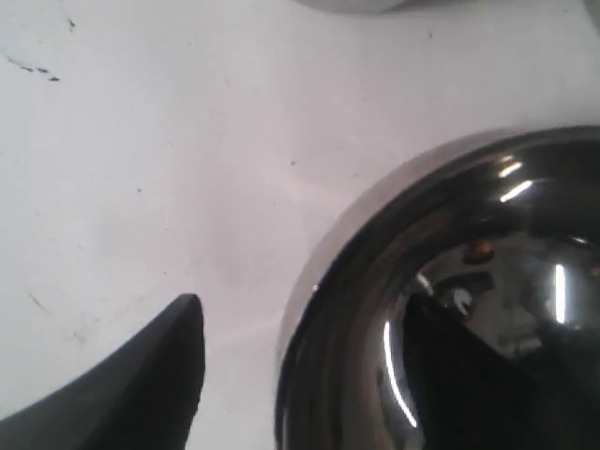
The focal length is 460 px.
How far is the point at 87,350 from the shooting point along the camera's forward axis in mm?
143

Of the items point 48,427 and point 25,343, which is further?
point 25,343

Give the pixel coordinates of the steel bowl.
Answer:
[450, 244]

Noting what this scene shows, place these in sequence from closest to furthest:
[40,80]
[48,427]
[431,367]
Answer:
[48,427] → [431,367] → [40,80]

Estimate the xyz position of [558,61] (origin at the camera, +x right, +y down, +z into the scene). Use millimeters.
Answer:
(83, -46, 149)

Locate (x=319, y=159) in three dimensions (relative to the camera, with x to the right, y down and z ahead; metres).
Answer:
(0.007, -0.014, 0.144)

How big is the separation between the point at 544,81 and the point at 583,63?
0.047 feet

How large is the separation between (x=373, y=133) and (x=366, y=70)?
0.76 inches

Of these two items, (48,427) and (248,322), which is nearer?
(48,427)

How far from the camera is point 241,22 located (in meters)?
0.136

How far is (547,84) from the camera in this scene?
149 millimetres

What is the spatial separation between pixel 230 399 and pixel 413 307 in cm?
7.7

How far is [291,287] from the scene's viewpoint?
14.9 cm

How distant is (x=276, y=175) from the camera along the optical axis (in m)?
0.143

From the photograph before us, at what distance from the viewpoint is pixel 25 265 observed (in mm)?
139

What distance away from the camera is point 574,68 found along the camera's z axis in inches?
5.89

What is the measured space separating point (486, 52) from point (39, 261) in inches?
5.92

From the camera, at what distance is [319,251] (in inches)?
5.82
